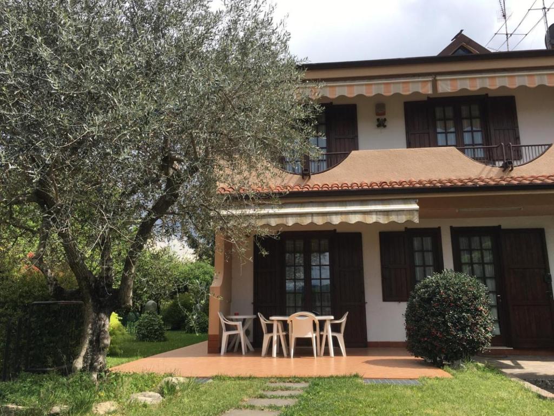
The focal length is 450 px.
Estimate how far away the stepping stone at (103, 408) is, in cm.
644.1
